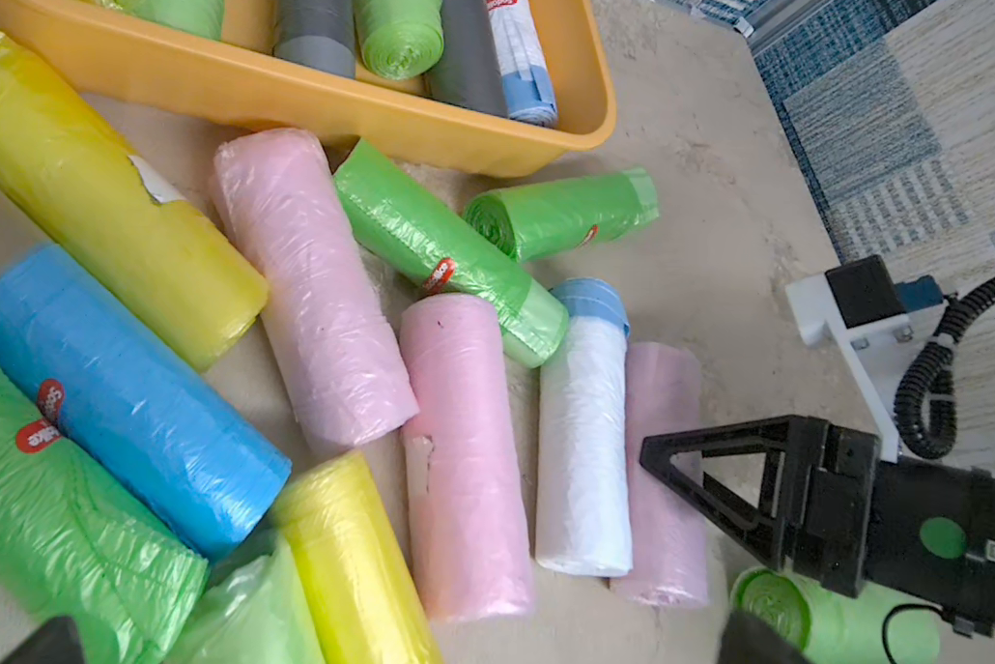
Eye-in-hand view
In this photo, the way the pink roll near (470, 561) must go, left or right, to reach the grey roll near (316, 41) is left.
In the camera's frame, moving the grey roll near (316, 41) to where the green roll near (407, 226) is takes 1.8 inches right, 3.4 inches down and 0.2 inches back.
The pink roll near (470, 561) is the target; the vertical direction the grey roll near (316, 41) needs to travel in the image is down.
